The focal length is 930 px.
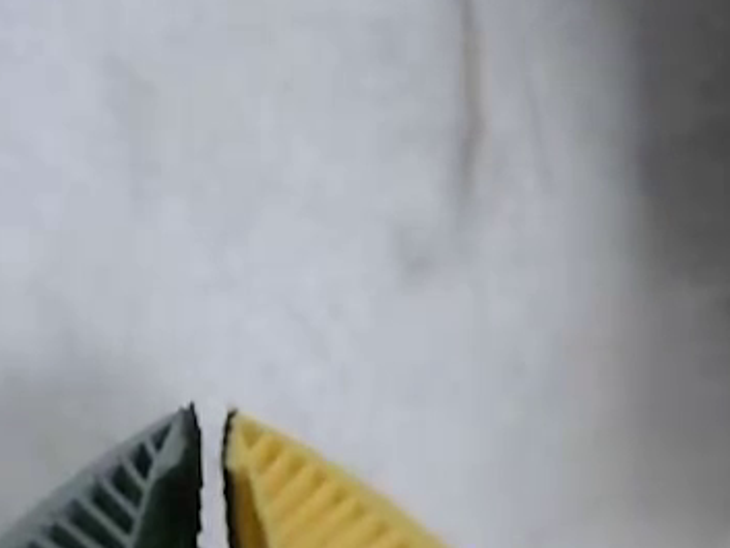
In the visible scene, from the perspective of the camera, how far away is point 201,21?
0.173 m

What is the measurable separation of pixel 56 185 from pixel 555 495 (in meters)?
0.101

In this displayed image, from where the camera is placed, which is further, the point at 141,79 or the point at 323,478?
the point at 141,79

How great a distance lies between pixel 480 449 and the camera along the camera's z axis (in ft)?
0.514

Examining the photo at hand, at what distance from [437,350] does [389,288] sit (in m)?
0.013

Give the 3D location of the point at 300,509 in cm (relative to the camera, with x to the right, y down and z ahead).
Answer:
(-0.8, 2.8, 11.2)

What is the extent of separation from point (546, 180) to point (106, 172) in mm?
79

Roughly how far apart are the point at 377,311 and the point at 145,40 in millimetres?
67

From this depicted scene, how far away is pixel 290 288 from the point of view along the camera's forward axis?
16.2 cm

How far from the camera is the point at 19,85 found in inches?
6.61

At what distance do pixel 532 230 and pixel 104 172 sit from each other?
3.02 inches

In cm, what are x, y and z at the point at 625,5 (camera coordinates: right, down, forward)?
(4.7, -4.9, 17.8)

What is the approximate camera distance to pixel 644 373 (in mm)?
162

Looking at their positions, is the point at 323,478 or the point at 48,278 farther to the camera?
the point at 48,278

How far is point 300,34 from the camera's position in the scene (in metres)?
0.173

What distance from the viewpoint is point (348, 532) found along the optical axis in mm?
108

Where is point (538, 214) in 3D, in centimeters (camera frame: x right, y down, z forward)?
(3.0, -1.0, 16.7)

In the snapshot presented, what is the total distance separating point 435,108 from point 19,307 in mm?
82

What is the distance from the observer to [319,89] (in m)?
0.171

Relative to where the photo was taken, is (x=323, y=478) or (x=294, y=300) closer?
(x=323, y=478)

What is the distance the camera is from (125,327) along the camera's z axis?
159 millimetres
